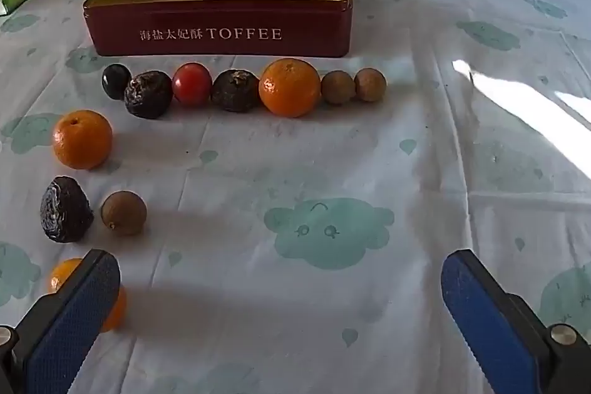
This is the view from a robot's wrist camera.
Pulling the red round fruit at (190, 82) to centre it in the picture: is the trailing edge its right or left side? Answer in JSON.
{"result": "left"}
If this photo were printed on clear film and viewed from the front, would the dark wrinkled fruit at (65, 215) be on the left or right of the red round fruit at (190, 82)? Answer in JSON.
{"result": "left"}
Is it wrong to say that the orange at (291, 85) sits right of the dark wrinkled fruit at (65, 215) from the camera's point of view? Answer in JSON.
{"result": "no"}
